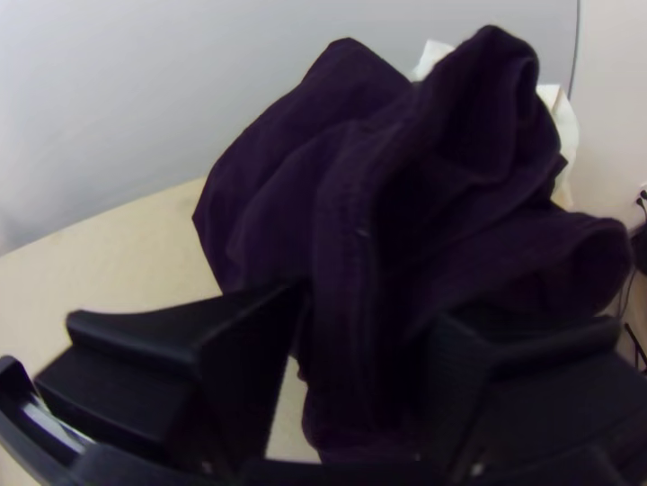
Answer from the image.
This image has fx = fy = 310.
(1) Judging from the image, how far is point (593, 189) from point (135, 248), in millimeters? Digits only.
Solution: 735
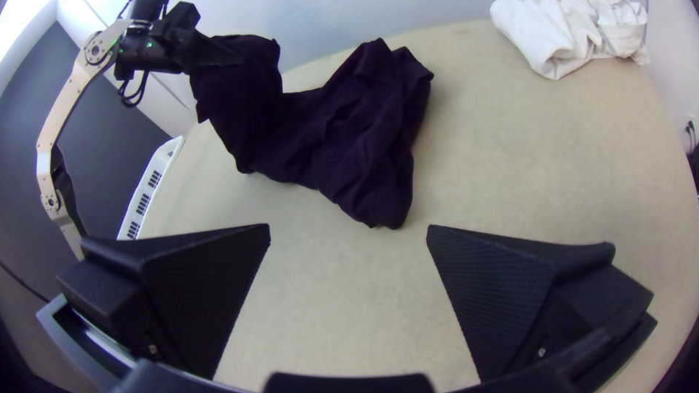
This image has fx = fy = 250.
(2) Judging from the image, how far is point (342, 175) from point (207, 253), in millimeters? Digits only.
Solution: 195
